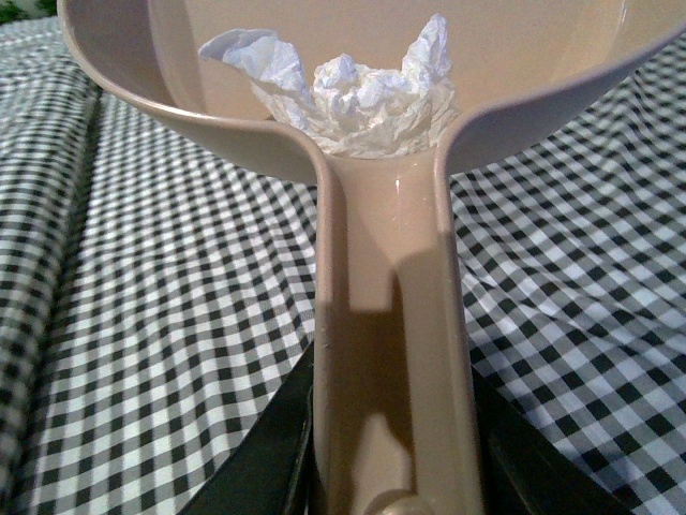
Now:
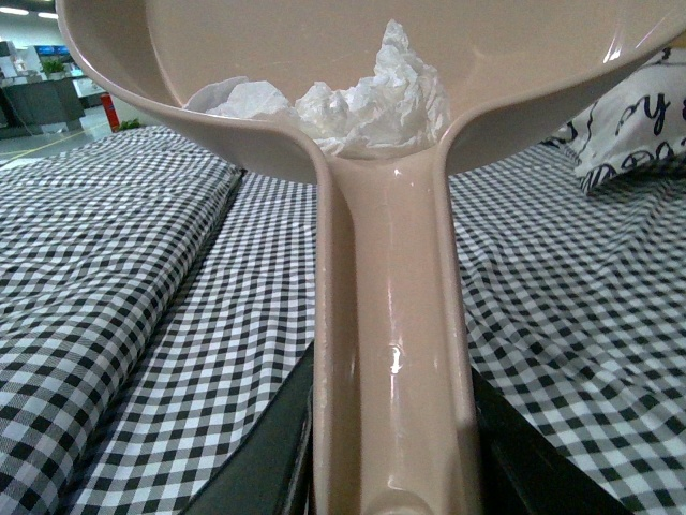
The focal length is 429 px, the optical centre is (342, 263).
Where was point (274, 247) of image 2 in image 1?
[174, 207]
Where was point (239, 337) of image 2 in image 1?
[164, 380]
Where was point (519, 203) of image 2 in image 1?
hidden
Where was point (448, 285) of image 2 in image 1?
moved
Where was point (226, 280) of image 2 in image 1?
[120, 279]
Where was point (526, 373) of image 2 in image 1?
[573, 355]
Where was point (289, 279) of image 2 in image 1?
[209, 259]
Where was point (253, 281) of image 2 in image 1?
[159, 275]
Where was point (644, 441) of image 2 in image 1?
out of view
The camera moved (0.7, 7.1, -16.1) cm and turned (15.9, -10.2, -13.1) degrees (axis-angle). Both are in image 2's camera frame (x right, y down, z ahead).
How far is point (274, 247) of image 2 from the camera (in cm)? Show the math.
Same point in image 1: (174, 207)
Lens distortion: small
Without the rotation = (174, 207) rotated by (-15.9, 10.2, 13.1) degrees = (261, 300)
Shift in y = 300 - 247 = 53 px
Pixels from centre = 300 - 263 = 37 px
Depth = (focal length * move down - pixels from centre * move ahead) / shift = (429 * 7.1 - 37 * (-16.1)) / 53 = (3045.9 - (-595.7)) / 53 = 3641.6 / 53 = 68.7 cm
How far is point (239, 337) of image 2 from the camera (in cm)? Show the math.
Same point in image 1: (164, 380)
Lens distortion: small
Without the rotation = (164, 380) rotated by (-15.9, 10.2, 13.1) degrees = (198, 469)
Shift in y = 469 - 337 = 132 px
Pixels from centre = 469 - 263 = 206 px
Depth = (focal length * move down - pixels from centre * move ahead) / shift = (429 * 7.1 - 206 * (-16.1)) / 132 = (3045.9 - (-3316.6)) / 132 = 6362.5 / 132 = 48.2 cm
